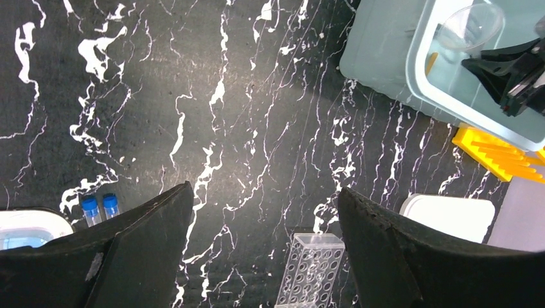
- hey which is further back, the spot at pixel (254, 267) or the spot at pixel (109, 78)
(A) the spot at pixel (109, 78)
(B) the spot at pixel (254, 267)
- (B)
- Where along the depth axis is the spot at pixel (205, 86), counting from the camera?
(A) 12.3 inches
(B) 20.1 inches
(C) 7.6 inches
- (A)
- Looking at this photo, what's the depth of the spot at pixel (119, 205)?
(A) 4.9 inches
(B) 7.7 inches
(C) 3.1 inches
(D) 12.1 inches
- (D)
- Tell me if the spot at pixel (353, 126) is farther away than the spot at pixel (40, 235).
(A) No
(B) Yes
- (B)
